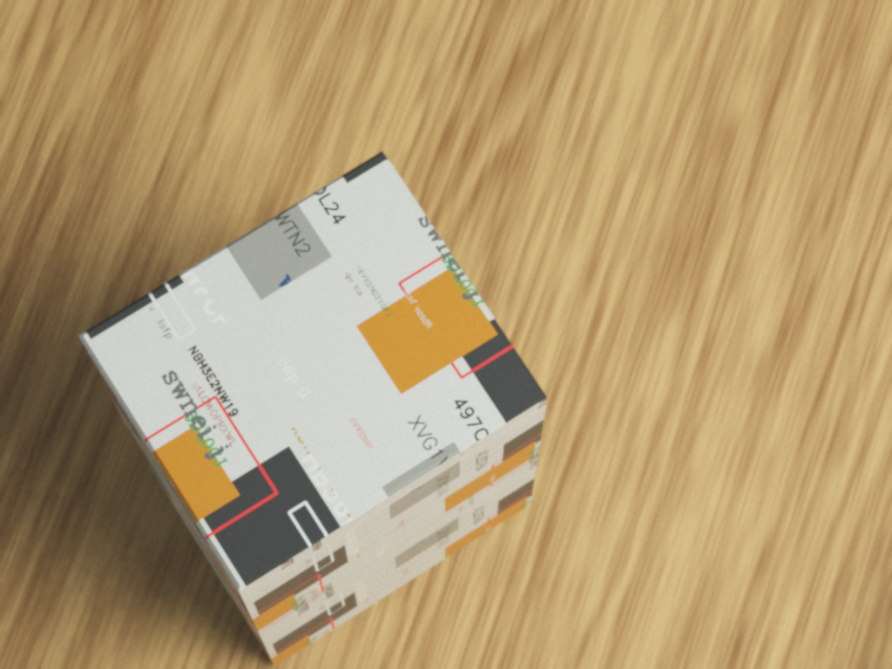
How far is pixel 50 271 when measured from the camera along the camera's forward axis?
2.403 ft

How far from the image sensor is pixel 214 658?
70.6cm

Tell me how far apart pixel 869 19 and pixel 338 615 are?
8.85 inches

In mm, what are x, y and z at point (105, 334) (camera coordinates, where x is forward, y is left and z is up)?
(598, 76, 0)

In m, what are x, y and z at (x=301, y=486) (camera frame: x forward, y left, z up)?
(0.589, 0.032, -0.033)

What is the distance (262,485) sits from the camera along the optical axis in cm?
58.9

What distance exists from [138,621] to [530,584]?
104mm

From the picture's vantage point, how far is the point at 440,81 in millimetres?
746

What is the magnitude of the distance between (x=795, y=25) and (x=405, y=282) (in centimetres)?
19.8

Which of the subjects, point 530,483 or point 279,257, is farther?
point 530,483

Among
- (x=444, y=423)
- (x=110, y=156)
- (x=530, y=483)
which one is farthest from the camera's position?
(x=110, y=156)

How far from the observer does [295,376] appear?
0.595 m

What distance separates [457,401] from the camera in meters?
0.594

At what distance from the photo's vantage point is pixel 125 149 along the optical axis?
0.741 meters

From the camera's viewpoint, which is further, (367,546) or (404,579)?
(404,579)

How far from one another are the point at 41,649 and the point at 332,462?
0.152 metres

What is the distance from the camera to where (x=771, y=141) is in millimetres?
742

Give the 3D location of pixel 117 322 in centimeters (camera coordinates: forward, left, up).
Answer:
(59.9, 7.3, 0.3)

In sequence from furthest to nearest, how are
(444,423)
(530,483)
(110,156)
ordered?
1. (110,156)
2. (530,483)
3. (444,423)

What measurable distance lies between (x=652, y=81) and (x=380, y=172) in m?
0.160

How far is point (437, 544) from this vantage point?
0.685 m

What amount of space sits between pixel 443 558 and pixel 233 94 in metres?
0.143
